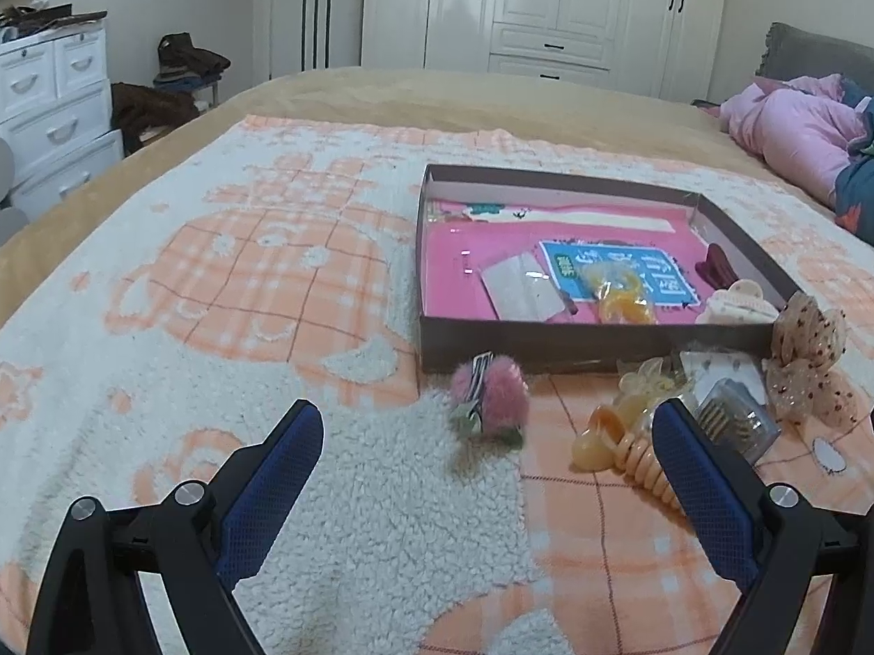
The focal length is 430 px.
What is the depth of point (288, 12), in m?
2.41
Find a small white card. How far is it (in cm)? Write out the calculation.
Position in the image: (521, 292)
Opposite edges: (494, 305), (549, 278)
Size in pixels = √((549 - 494)² + (305 - 278)²) = 61 px
True size ≈ 4.0 cm
Depth = focal length · true size / size in pixels = 430 · 4.0 / 61 = 28.2 cm
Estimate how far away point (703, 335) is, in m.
0.23
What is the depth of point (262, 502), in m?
0.07
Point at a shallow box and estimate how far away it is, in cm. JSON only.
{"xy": [479, 219], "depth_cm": 38.0}
